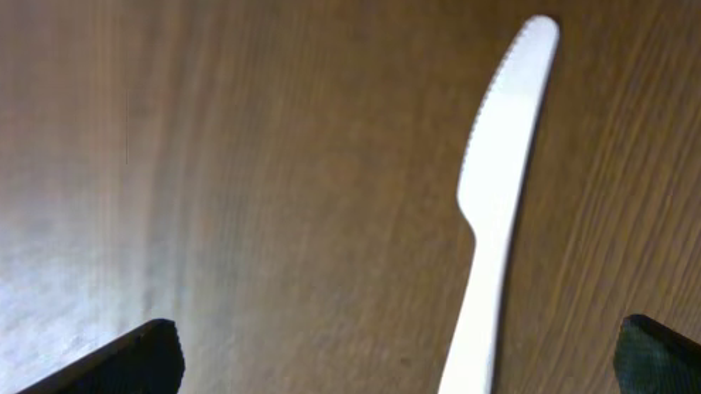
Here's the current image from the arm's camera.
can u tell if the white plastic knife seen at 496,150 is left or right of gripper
Right.

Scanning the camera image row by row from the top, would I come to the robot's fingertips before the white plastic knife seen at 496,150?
No.

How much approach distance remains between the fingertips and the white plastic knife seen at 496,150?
Still 8.7 centimeters.

